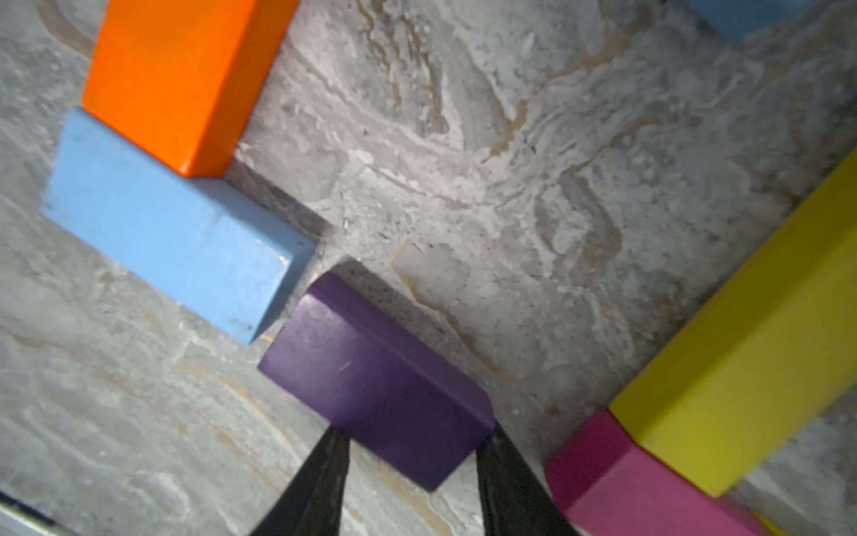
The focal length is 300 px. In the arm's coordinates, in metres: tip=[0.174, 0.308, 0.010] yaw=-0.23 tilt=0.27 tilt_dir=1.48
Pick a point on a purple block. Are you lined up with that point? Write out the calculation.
Purple block: pixel (375, 371)
Going straight down, the gripper lands at: (418, 434)
Error right in the picture ≈ -0.011 m
Error up in the picture ≈ 0.027 m
Picture right, in the arm's axes = (cos(yaw), sin(yaw)) = (cos(-0.23), sin(-0.23)) = (0.974, -0.228)
Picture up, in the arm's axes = (-sin(yaw), cos(yaw)) = (0.228, 0.974)
Move = error right × picture right + error up × picture up = -0.011 × (0.974, -0.228) + 0.027 × (0.228, 0.974) = (-0.005, 0.029) m
Target = tip + move = (0.174, 0.308) + (-0.005, 0.029) = (0.169, 0.337) m
Distance to move = √((-0.005)² + 0.029²) = 0.029 m
Lined up (within 0.02 m)? 0.029 ≥ 0.02, so no
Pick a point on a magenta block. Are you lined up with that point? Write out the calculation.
Magenta block: pixel (616, 483)
Going straight down, the gripper lands at: (418, 434)
Error right in the picture ≈ 0.054 m
Error up in the picture ≈ -0.001 m
Picture right, in the arm's axes = (cos(yaw), sin(yaw)) = (cos(-0.23), sin(-0.23)) = (0.974, -0.228)
Picture up, in the arm's axes = (-sin(yaw), cos(yaw)) = (0.228, 0.974)
Move = error right × picture right + error up × picture up = 0.054 × (0.974, -0.228) + (-0.001) × (0.228, 0.974) = (0.052, -0.013) m
Target = tip + move = (0.174, 0.308) + (0.052, -0.013) = (0.226, 0.295) m
Distance to move = √(0.052² + (-0.013)²) = 0.054 m
Lined up (within 0.02 m)? 0.054 ≥ 0.02, so no
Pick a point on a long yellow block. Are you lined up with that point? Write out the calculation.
Long yellow block: pixel (751, 371)
Going straight down, the gripper lands at: (418, 434)
Error right in the picture ≈ 0.080 m
Error up in the picture ≈ 0.031 m
Picture right, in the arm's axes = (cos(yaw), sin(yaw)) = (cos(-0.23), sin(-0.23)) = (0.974, -0.228)
Picture up, in the arm's axes = (-sin(yaw), cos(yaw)) = (0.228, 0.974)
Move = error right × picture right + error up × picture up = 0.080 × (0.974, -0.228) + 0.031 × (0.228, 0.974) = (0.085, 0.012) m
Target = tip + move = (0.174, 0.308) + (0.085, 0.012) = (0.259, 0.320) m
Distance to move = √(0.085² + 0.012²) = 0.086 m
Lined up (within 0.02 m)? 0.086 ≥ 0.02, so no
